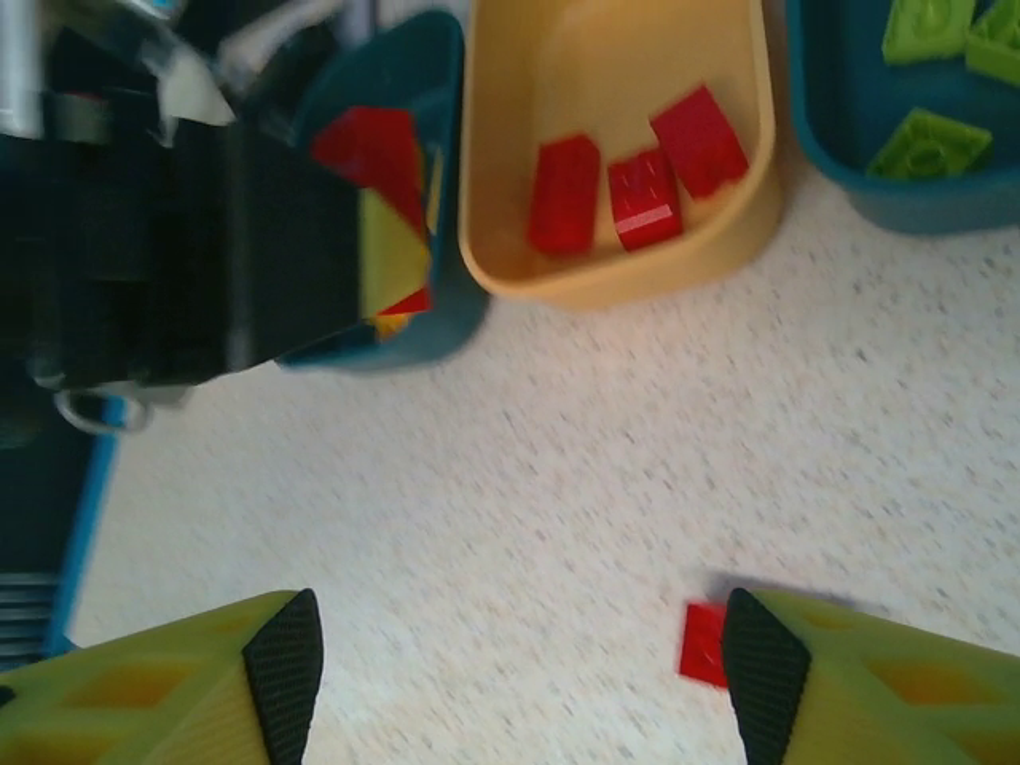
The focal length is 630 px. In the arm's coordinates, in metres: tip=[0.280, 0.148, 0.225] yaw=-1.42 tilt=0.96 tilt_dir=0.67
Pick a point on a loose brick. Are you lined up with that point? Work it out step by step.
Loose brick: pixel (703, 643)
Where the gripper would land if it went straight down: (818, 607)
Gap right in the image ~ -0.043 m
Gap up in the image ~ -0.014 m
Image right, in the arm's axes = (cos(yaw), sin(yaw)) = (cos(-1.42), sin(-1.42)) = (0.150, -0.989)
Image up, in the arm's axes = (-sin(yaw), cos(yaw)) = (0.989, 0.150)
Move = gap right * image right + gap up * image up = -0.043 * (0.150, -0.989) + (-0.014) * (0.989, 0.150) = (-0.020, 0.040) m
Target = tip + move = (0.280, 0.148) + (-0.020, 0.040) = (0.260, 0.188) m
Distance to move = sqrt((-0.020)**2 + 0.040**2) = 0.045 m
Lined up (within 0.02 m)? 0.045 >= 0.02, so no
